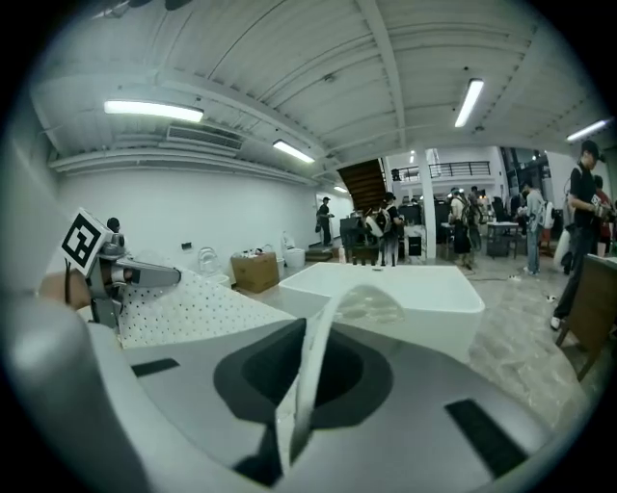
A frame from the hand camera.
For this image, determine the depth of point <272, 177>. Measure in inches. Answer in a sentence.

Measured from the camera, point <272, 177> is 148.0 in away.

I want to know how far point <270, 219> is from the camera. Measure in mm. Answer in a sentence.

Looking through the camera, point <270, 219> is about 3853 mm away.

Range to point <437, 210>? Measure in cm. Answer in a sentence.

Along the camera's viewing axis, point <437, 210> is 286.4 cm out.

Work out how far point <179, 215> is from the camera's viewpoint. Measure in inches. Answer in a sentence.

From where the picture was taken, point <179, 215> is about 82.3 in away.

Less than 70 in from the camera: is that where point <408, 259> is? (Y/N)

N.

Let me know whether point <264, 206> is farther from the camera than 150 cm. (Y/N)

Y.

